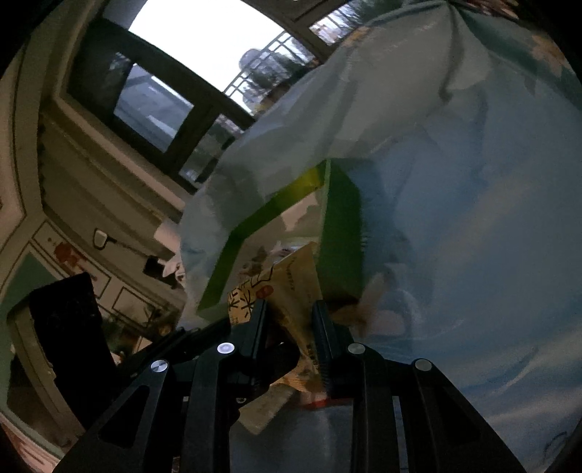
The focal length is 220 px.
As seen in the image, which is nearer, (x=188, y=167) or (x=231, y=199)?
(x=231, y=199)

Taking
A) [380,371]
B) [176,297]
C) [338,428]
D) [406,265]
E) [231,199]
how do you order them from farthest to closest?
1. [176,297]
2. [231,199]
3. [406,265]
4. [338,428]
5. [380,371]

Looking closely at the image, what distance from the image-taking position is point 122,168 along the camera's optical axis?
3.856 ft

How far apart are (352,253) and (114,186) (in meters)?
1.686

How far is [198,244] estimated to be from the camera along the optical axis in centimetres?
84.7

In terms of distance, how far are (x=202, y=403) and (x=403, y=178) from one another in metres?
0.298

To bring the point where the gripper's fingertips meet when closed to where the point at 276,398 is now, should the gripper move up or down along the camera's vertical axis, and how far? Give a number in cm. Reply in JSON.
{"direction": "down", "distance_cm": 9.5}

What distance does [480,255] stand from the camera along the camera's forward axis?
0.130 metres

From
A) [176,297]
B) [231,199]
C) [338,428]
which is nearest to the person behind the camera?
[338,428]

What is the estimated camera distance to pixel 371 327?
0.580ft

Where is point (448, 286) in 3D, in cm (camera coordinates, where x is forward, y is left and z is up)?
(14.2, -12.5, -2.9)

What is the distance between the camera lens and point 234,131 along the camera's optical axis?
1174mm

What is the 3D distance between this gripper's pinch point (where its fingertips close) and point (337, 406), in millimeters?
102

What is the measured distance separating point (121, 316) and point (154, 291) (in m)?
0.527

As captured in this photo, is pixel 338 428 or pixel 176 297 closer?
pixel 338 428

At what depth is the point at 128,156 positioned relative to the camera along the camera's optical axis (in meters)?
1.154

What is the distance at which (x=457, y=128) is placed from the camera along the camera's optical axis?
20.9 centimetres

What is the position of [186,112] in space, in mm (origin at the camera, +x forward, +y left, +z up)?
(1084, 623, 831)

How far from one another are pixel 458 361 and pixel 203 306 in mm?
365

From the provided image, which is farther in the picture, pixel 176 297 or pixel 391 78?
pixel 176 297

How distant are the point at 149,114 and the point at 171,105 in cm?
18.0

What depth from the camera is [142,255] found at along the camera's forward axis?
1.403 metres

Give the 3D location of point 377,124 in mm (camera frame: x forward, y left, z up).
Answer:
(357, -168, 237)

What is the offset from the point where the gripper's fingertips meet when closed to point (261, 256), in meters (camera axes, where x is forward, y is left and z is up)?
(0.222, 0.043, 0.025)

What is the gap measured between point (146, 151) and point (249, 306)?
5.294ft

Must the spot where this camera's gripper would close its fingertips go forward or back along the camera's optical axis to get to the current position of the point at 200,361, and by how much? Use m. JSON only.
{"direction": "back", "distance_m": 0.059}

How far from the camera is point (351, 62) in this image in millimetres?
325
